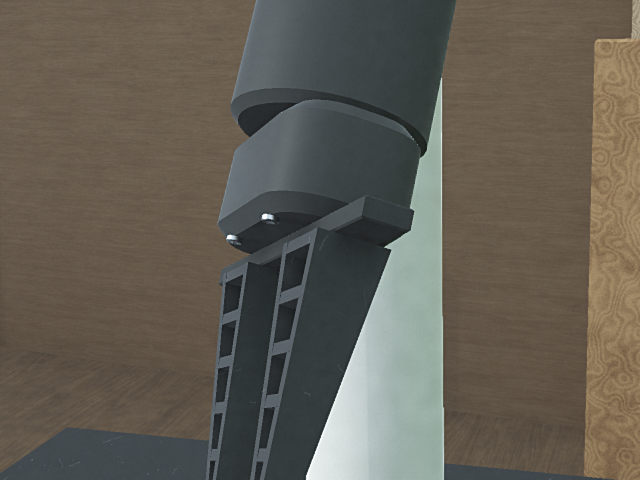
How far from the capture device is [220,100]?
427.1cm

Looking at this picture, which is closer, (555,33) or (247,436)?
(247,436)

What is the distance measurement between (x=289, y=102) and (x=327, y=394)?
8.2 centimetres

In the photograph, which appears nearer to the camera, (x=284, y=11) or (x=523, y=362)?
(x=284, y=11)

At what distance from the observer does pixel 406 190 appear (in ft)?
1.073

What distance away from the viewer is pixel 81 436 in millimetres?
1431

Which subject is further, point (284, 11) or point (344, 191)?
point (284, 11)

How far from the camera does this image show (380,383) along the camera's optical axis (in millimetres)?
620

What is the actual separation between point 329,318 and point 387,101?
0.066 meters

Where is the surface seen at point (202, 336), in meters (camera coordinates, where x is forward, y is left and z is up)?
(4.495, 0.438, -0.360)

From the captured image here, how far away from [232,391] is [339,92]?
0.092 meters

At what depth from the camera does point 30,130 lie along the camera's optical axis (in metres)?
4.682

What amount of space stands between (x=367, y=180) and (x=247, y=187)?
0.130 feet

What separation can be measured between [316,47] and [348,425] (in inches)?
13.12

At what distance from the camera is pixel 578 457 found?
3652 millimetres

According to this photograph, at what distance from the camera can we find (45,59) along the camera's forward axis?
4.586m

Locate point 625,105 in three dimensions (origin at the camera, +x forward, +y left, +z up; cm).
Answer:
(205.2, -52.0, 22.9)

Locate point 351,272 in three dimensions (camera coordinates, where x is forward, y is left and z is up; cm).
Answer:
(30.8, -0.8, -0.8)

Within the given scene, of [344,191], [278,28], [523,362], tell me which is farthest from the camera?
[523,362]

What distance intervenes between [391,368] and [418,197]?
0.295ft

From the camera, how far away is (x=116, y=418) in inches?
160.49

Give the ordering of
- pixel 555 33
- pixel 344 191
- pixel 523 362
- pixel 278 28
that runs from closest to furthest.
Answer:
pixel 344 191, pixel 278 28, pixel 555 33, pixel 523 362

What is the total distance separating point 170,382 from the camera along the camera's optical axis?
4450mm
